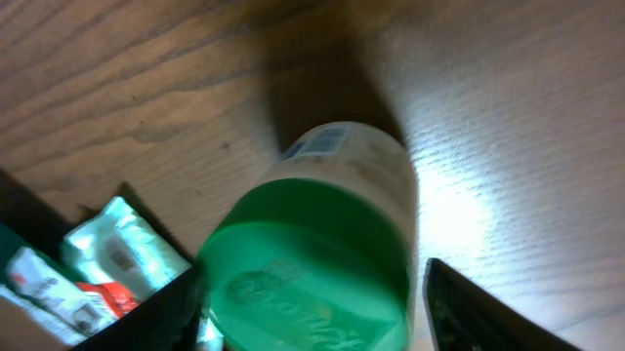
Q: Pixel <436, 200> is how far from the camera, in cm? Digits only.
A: 16.2
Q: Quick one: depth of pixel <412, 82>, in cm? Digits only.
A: 13.6
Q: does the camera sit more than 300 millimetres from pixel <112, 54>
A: no
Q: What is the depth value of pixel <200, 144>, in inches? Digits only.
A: 6.7
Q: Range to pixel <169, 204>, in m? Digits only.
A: 0.195
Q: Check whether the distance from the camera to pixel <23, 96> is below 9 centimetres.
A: no
